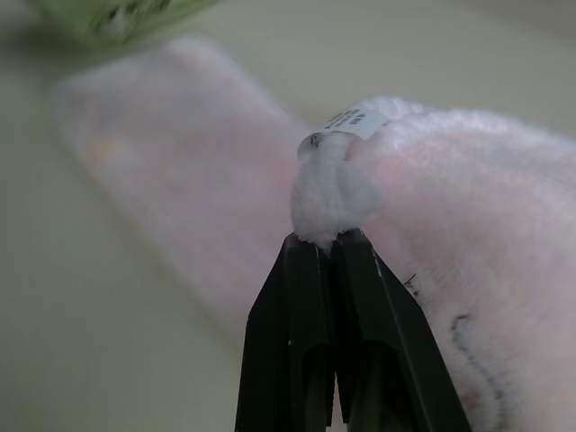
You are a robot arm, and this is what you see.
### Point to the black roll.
I'd need a view that shows the black roll, and this one doesn't.

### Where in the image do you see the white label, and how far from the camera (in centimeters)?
(355, 120), 10 centimeters

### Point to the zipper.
I can't spot any zipper.

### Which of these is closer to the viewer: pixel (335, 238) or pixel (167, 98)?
Pixel (335, 238) sits closer.

